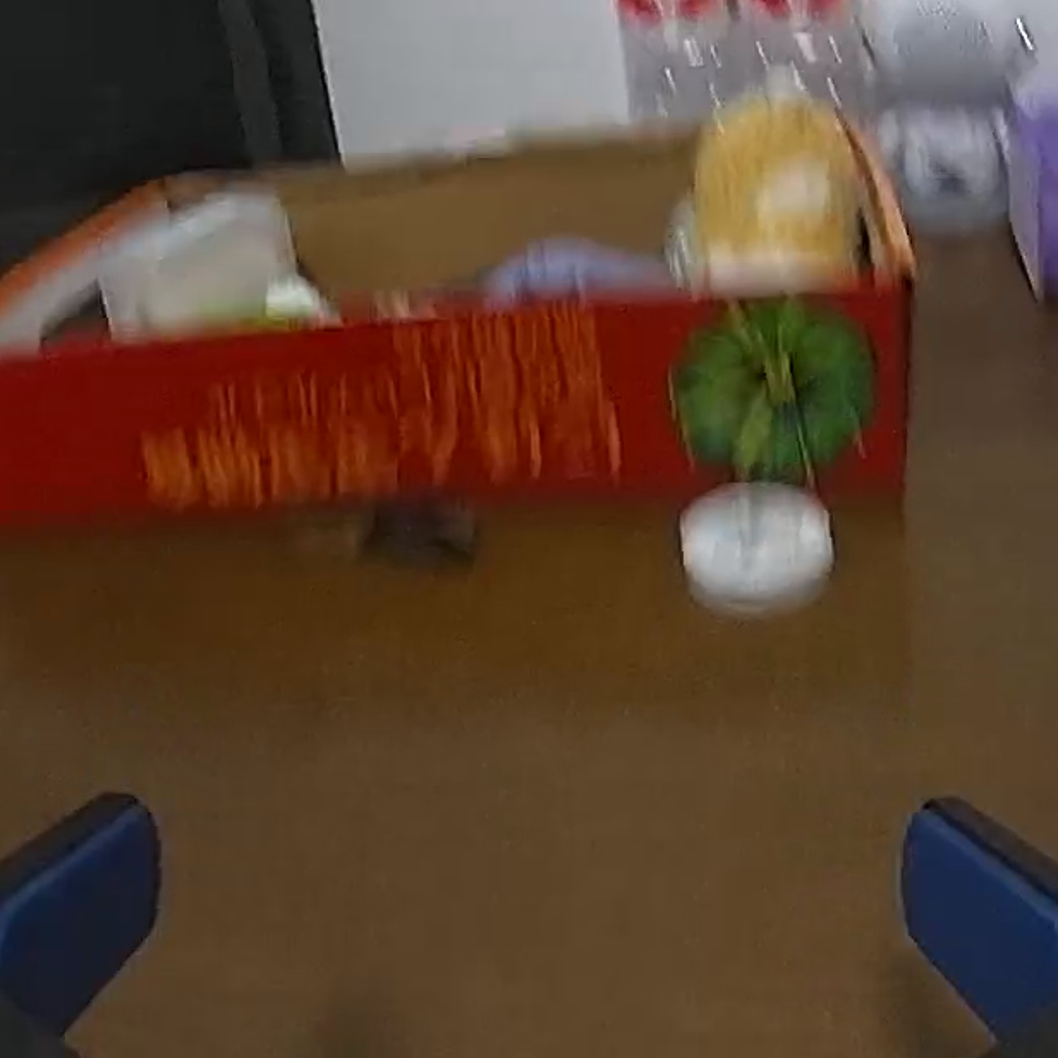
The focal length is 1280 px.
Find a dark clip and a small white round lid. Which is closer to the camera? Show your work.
Dark clip: at (423, 533), depth ≈ 38.2 cm
Small white round lid: at (758, 550), depth ≈ 33.7 cm
Depths: 33.7 < 38.2
Closer: small white round lid
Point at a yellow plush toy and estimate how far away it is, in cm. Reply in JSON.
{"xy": [775, 186], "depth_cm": 40.4}
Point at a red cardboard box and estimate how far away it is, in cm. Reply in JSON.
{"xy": [423, 413], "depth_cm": 37.6}
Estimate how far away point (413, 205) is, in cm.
57.8
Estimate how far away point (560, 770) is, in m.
0.284
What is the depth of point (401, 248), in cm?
58.8
